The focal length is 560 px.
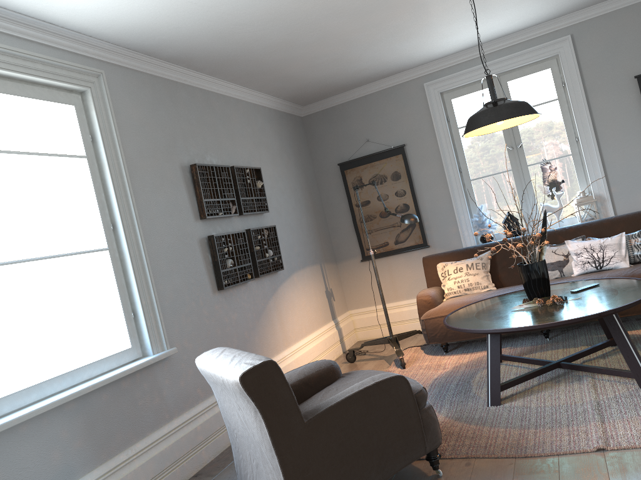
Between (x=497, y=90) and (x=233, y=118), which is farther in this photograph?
(x=497, y=90)

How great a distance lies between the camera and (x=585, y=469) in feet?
7.77

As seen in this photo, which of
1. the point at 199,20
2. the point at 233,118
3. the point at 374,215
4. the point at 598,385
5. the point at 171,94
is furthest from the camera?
the point at 374,215

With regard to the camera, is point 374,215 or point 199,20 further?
point 374,215

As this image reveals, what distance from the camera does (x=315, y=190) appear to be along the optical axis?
20.6ft

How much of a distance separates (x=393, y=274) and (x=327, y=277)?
744mm

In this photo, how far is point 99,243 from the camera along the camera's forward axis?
3419 mm

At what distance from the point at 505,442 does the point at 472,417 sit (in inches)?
17.3

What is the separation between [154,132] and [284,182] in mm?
1913

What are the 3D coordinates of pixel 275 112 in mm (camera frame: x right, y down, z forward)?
(-465, -1285, 5762)

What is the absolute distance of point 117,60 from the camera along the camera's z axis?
11.9 ft

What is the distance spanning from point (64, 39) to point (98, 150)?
0.66m

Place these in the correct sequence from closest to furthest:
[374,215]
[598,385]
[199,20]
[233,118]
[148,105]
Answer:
1. [598,385]
2. [199,20]
3. [148,105]
4. [233,118]
5. [374,215]

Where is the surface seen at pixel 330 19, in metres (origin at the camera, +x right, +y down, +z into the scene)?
(0.07, -1.55, 3.98)

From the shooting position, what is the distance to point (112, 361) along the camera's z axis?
10.2 ft

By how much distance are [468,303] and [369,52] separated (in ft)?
7.71

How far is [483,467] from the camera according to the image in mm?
2602

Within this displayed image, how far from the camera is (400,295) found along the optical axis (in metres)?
6.13

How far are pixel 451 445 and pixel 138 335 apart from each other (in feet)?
6.26

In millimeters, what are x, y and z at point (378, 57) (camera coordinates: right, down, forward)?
(535, -1658, 5126)

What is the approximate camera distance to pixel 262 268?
467cm

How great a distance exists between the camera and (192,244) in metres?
3.96

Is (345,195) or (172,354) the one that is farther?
(345,195)
